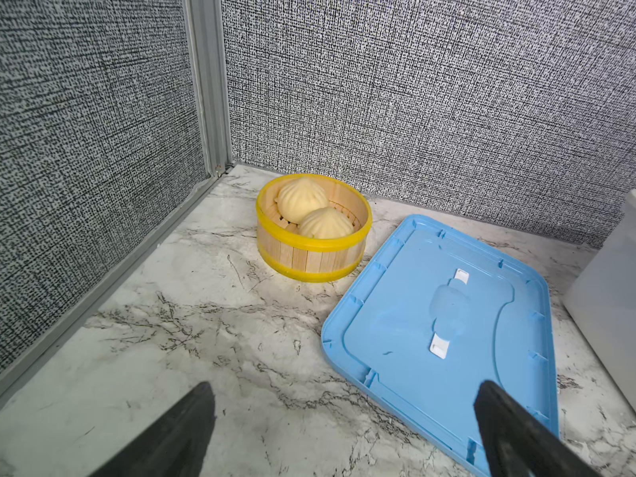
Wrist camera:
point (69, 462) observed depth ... 8.1 in
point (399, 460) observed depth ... 8.6 in
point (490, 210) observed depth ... 22.1 in
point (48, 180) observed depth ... 12.0 in
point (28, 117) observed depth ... 11.0 in
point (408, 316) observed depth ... 12.8 in
